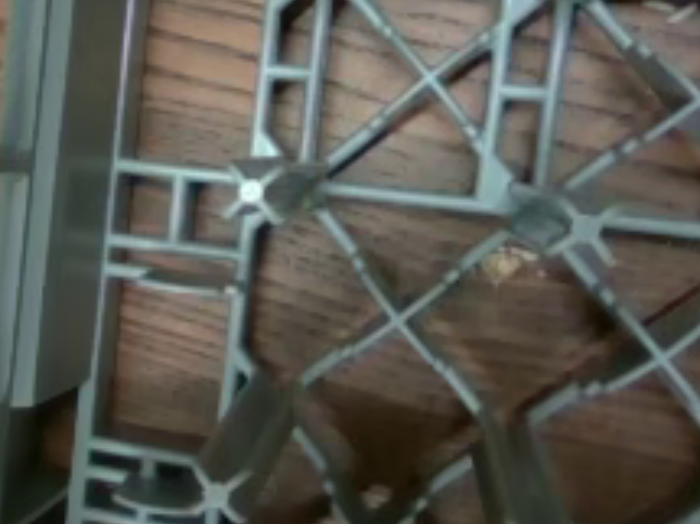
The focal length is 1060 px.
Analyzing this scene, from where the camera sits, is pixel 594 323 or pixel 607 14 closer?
pixel 607 14

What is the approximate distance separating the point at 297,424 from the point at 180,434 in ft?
0.11

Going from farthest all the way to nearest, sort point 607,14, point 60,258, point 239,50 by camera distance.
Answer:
point 239,50 → point 607,14 → point 60,258

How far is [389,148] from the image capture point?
0.26 meters

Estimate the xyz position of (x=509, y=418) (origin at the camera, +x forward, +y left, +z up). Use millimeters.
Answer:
(263, -35, -36)

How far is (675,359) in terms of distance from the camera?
26.8 cm

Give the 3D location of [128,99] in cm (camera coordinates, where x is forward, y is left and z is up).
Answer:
(25.8, 5.5, 4.1)

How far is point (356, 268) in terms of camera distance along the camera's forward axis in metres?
0.24

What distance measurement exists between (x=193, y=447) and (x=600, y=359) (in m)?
0.10

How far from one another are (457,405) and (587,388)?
3.4 cm

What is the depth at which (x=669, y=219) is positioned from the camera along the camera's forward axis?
0.25 meters

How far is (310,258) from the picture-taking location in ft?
0.88

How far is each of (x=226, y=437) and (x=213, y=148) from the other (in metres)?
0.09

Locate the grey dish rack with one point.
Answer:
[519, 216]

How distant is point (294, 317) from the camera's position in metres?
0.27

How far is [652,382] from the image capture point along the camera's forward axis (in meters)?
0.27

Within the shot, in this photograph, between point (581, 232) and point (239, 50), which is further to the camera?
point (239, 50)

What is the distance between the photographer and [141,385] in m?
0.28
